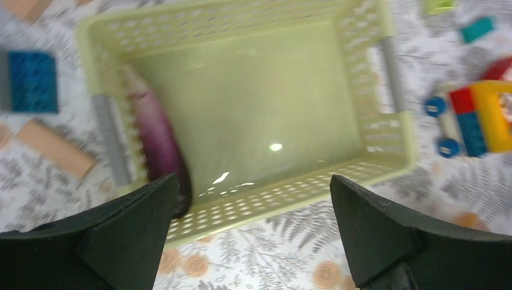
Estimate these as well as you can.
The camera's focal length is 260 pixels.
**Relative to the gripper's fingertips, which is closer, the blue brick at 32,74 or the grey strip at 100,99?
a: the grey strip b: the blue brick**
a

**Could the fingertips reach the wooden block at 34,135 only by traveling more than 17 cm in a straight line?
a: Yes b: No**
a

